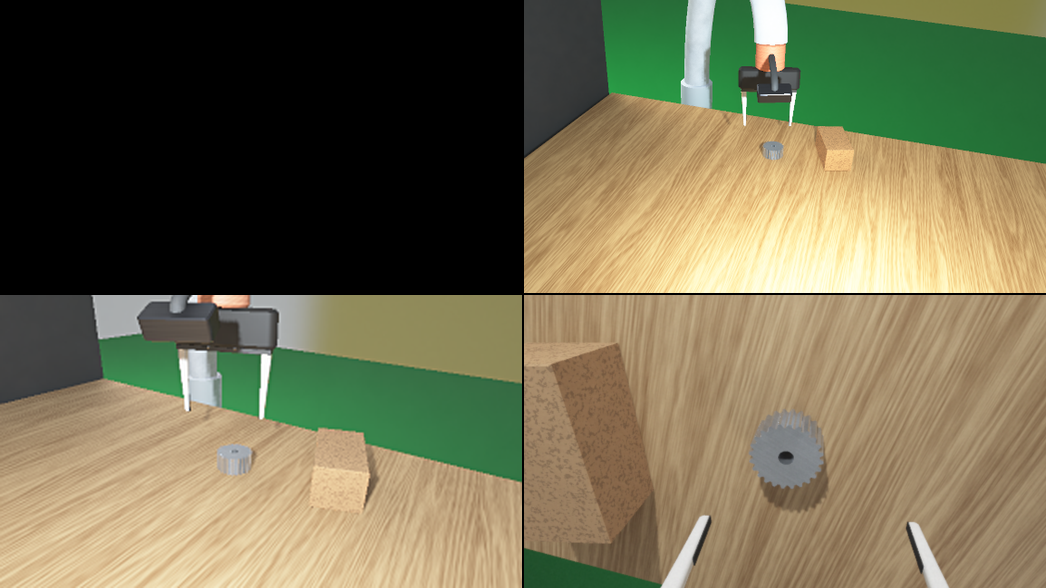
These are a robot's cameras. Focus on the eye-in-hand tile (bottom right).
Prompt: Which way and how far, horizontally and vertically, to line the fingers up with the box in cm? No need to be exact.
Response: Left 13cm, then up 3cm

